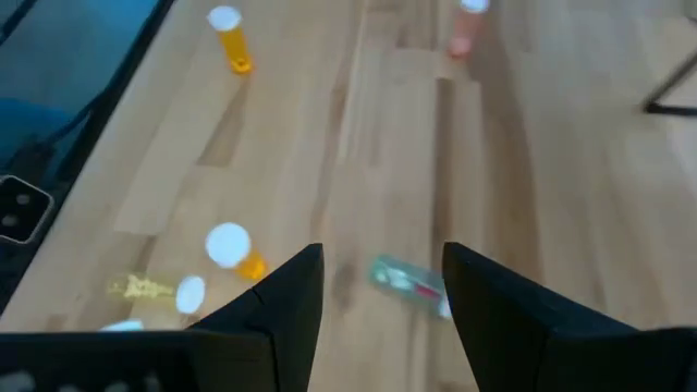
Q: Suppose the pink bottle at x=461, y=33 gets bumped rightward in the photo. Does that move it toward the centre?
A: no
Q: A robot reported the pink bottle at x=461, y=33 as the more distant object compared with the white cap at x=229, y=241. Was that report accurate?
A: yes
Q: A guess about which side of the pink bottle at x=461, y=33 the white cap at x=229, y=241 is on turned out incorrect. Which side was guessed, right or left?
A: right
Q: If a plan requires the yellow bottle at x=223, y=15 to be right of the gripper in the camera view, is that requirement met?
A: no
